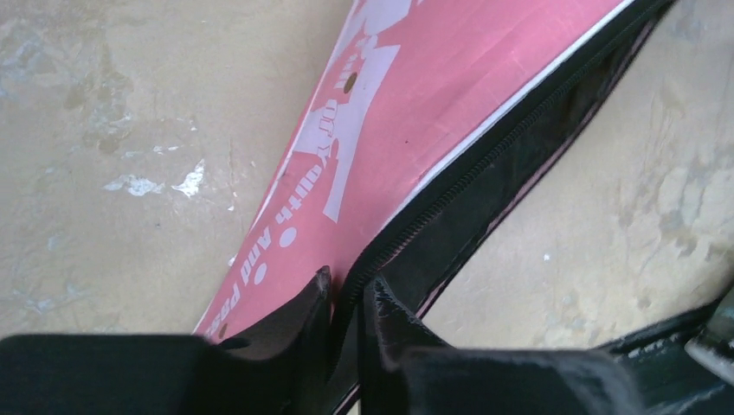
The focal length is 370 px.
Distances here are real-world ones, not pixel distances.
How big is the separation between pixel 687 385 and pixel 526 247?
8.30 inches

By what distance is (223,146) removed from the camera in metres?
0.28

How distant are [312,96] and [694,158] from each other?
1.103ft

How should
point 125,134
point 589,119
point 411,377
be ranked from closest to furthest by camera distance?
point 411,377 → point 125,134 → point 589,119

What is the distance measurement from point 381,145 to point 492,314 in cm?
22.9

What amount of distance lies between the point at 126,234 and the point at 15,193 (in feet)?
0.26

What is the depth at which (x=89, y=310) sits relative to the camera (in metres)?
0.28

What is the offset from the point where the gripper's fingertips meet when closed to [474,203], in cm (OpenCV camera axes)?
(9.1, -3.1, 15.3)

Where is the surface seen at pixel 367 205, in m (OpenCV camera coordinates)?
(-0.002, -0.002, 0.136)

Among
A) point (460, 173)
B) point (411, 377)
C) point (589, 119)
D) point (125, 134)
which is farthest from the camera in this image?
point (589, 119)

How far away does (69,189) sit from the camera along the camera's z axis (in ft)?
0.87

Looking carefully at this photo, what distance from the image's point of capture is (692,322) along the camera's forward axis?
1.124ft

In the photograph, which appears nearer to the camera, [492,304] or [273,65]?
[273,65]

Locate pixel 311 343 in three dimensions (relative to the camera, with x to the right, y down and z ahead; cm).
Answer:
(-1.2, 2.7, 7.5)

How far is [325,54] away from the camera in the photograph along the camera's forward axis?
27.8cm

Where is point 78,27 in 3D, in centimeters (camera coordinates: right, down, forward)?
(-20.4, -12.8, 25.5)

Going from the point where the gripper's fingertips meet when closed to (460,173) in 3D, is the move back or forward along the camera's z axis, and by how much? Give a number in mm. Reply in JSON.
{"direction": "back", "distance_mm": 28}

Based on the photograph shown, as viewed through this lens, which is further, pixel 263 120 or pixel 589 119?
pixel 589 119

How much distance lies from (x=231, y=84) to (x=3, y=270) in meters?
0.21

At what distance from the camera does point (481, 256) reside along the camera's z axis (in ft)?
1.02

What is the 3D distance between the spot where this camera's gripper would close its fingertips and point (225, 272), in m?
0.17

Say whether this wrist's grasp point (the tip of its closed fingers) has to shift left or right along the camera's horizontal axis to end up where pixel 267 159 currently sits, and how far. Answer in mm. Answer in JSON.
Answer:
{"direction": "left", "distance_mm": 71}

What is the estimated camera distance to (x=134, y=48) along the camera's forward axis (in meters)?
0.26

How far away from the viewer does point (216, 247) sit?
11.12 inches

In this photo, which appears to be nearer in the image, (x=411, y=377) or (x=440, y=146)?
(x=411, y=377)

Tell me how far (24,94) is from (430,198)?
30.3 centimetres

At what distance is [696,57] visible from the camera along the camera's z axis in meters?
0.32
